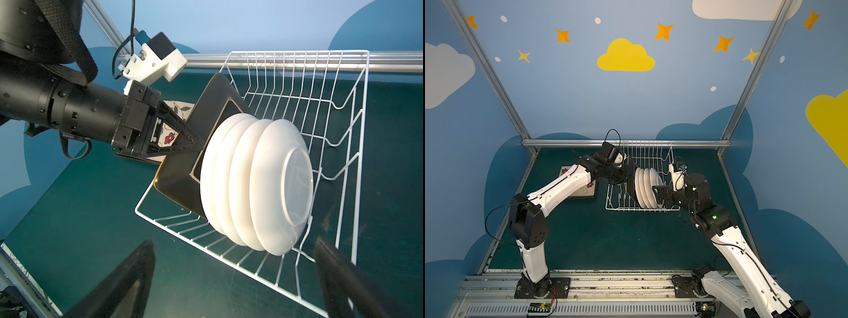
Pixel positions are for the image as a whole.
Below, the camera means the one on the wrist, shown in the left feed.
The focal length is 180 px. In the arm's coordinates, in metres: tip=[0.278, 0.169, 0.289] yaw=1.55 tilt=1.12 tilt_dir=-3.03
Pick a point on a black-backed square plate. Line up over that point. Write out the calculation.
Black-backed square plate: pixel (178, 176)
Going straight down, the gripper lands at: (268, 272)
Offset right in the image ≈ -0.091 m
Offset up in the image ≈ 0.093 m
Image right, in the arm's axes = (cos(yaw), sin(yaw)) = (cos(1.55), sin(1.55)) = (0.021, 1.000)
Image up, in the arm's axes = (-sin(yaw), cos(yaw)) = (-1.000, 0.021)
Move = offset right × image right + offset up × image up = -0.091 × (0.021, 1.000) + 0.093 × (-1.000, 0.021) = (-0.095, -0.089) m
Target = tip + move = (0.278, 0.169) + (-0.095, -0.089) = (0.183, 0.080) m
Length of the move = √((-0.095)² + (-0.089)²) = 0.130 m
Lined up before moving (within 0.02 m)? 0.130 ≥ 0.02, so no
